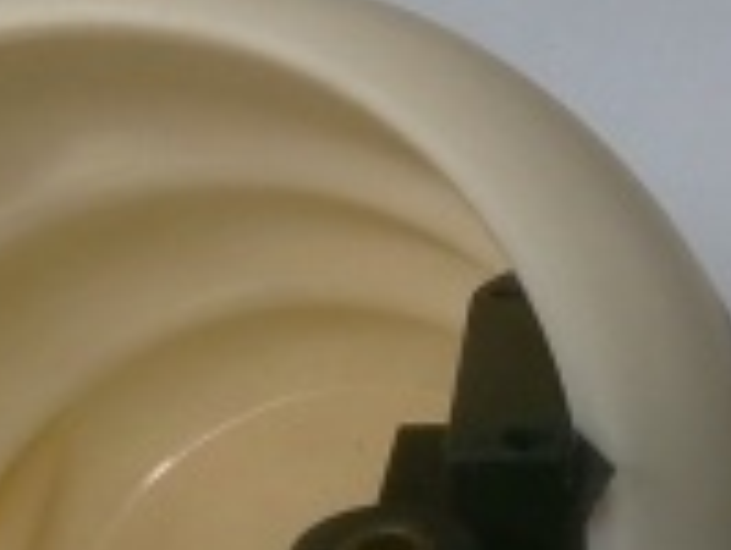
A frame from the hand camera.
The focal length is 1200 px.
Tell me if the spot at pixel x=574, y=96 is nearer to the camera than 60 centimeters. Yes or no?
Yes

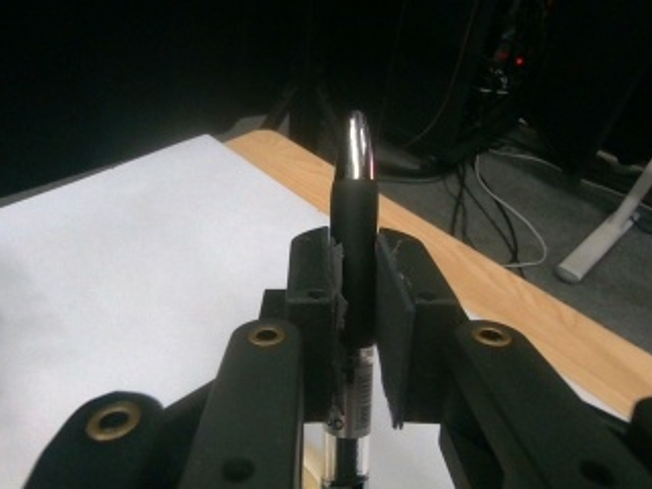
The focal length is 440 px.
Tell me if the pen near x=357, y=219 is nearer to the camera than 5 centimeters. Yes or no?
No

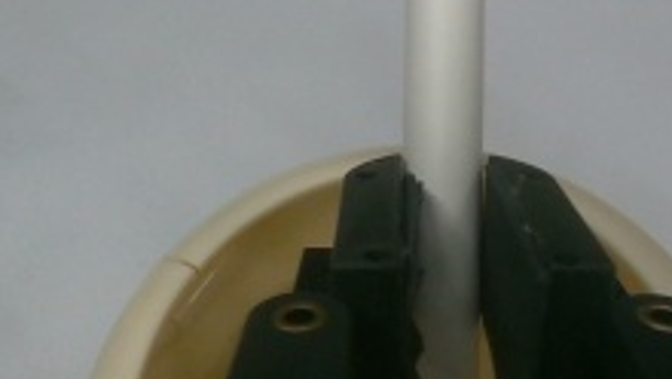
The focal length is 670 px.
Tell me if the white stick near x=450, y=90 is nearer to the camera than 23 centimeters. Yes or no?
Yes

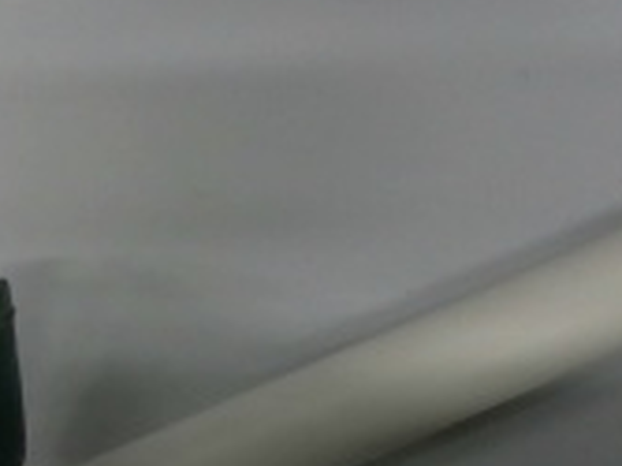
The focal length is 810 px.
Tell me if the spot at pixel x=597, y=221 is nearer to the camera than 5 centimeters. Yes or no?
No

